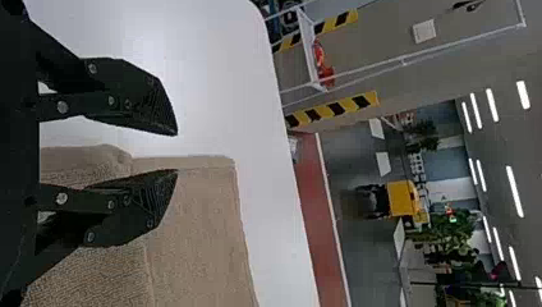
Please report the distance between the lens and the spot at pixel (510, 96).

18.0 ft

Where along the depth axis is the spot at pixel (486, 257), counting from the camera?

35.3 ft

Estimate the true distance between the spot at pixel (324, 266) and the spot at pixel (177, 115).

8.6 ft

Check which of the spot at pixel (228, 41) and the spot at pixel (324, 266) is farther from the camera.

The spot at pixel (324, 266)

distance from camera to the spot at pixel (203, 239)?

1.0 ft

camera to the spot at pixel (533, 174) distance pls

17.4 ft

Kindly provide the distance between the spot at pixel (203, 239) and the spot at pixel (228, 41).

1.0 ft

